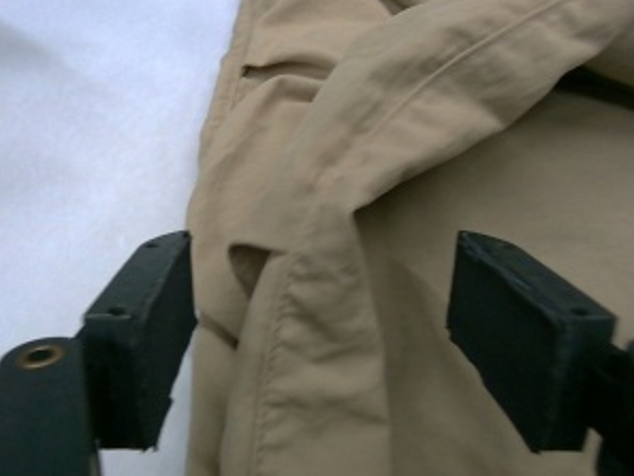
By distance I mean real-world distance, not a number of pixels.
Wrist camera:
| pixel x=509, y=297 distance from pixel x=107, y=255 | 13.0 cm |
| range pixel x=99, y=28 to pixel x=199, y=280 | 15.8 cm |
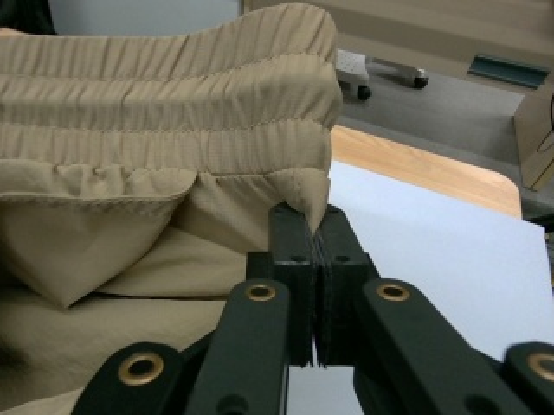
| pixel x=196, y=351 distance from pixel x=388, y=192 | 30.4 cm |
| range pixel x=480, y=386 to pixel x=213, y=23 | 155.2 cm |
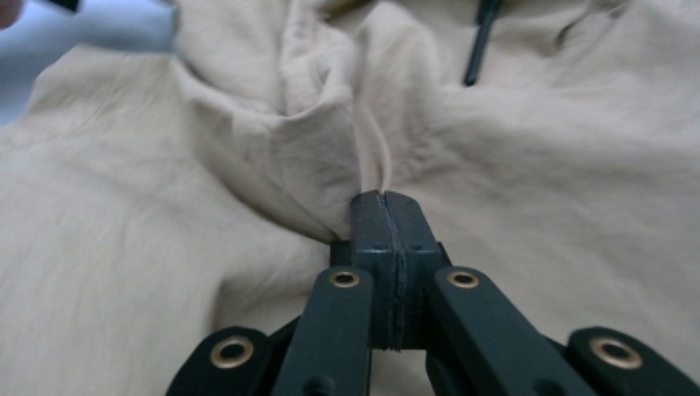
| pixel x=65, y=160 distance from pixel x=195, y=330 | 9.9 cm |
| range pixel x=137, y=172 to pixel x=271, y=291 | 7.6 cm |
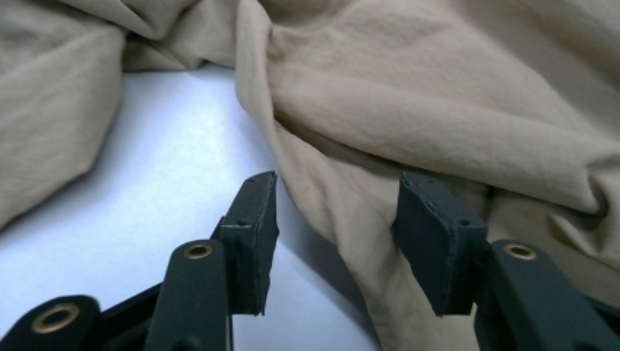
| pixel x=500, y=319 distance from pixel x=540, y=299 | 1.2 cm |
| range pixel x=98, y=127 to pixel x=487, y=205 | 15.2 cm |
